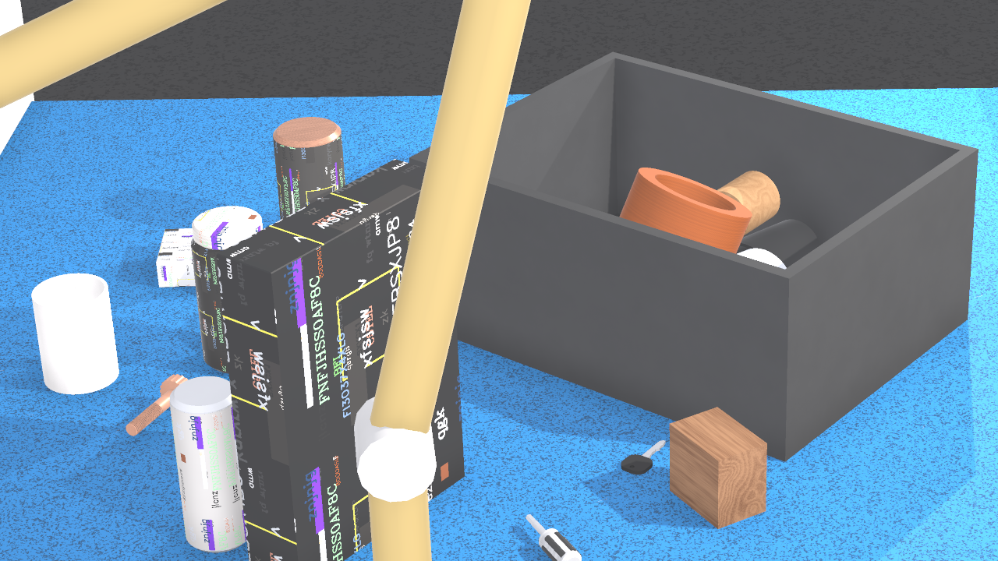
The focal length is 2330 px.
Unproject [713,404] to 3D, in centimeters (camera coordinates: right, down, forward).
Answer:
(17.8, 10.4, 194.3)

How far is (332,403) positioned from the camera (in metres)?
1.747

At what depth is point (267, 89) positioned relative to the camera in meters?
4.850

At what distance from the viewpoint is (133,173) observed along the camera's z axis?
246.8 cm

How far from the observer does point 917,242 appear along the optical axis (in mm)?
1995

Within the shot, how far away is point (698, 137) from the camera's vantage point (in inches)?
87.61

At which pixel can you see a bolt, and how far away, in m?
(156,406), 1.996 m

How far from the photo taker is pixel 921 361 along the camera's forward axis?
2053 mm

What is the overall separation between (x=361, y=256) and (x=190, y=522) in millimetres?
265

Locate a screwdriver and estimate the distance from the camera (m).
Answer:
(554, 543), 1.790 m

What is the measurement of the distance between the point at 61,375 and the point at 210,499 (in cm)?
30.9

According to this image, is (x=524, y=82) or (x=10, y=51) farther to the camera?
(x=524, y=82)

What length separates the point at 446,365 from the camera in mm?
1850

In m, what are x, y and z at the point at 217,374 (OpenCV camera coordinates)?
(-0.251, 0.084, 2.080)

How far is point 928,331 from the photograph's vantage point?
6.760 ft

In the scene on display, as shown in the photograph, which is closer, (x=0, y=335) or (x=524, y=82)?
(x=0, y=335)

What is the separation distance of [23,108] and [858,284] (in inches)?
43.14

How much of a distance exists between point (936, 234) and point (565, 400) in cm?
35.1

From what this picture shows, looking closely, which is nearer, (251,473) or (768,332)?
(251,473)
